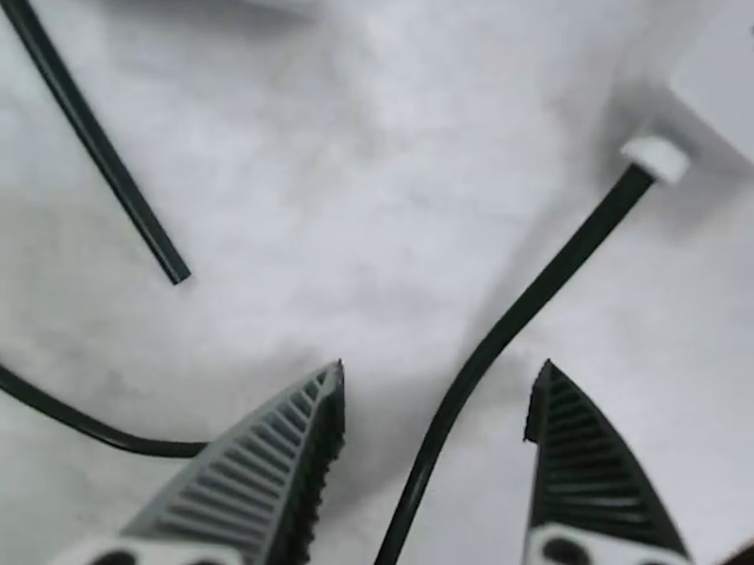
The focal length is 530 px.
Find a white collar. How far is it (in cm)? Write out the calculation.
Position in the image: (654, 157)
Endpoints: (633, 137), (682, 176)
Apparent size = √((682 - 633)² + (176 - 137)²) = 63 px
Actual size ≈ 1.2 cm
Distance = focal length × actual size / apparent size = 530 × 1.2 / 63 = 10.1 cm
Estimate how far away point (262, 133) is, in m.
0.115
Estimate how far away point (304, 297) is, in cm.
12.6
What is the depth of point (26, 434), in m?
0.148
